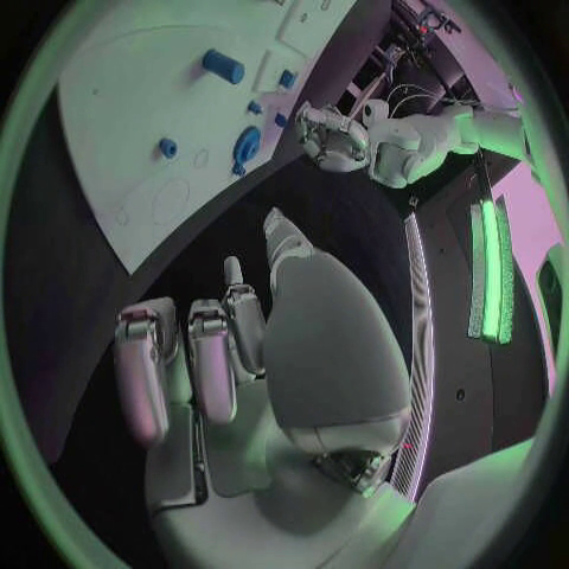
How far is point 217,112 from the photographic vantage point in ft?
0.463

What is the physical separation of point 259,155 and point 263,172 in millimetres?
114

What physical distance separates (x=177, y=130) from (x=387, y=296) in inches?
56.48

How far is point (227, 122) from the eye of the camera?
169mm

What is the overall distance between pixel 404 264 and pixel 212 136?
78.60 inches

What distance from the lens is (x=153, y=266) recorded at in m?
0.231

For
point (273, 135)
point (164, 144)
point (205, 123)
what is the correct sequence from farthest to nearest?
1. point (273, 135)
2. point (205, 123)
3. point (164, 144)

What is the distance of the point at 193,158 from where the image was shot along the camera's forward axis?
0.165 m

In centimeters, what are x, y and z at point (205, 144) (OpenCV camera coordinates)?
(-9.8, -14.8, 16.5)

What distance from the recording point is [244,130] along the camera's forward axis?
0.215m

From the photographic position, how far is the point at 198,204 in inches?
9.58

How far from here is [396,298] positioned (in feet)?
3.959

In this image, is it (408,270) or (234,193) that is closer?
(234,193)

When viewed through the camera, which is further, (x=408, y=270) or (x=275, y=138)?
(x=408, y=270)

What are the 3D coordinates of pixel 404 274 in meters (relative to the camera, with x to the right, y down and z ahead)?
(1.347, -0.087, 1.418)

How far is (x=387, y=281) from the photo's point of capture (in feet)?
3.936

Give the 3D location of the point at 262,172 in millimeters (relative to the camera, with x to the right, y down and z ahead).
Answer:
(-52, -263, 424)

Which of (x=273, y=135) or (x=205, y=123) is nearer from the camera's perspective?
(x=205, y=123)

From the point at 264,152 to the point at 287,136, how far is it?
4.42 inches

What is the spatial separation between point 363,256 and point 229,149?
3.828 ft

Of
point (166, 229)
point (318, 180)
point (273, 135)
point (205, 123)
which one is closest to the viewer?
point (205, 123)

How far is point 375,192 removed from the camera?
1680mm

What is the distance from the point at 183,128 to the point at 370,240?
1458mm
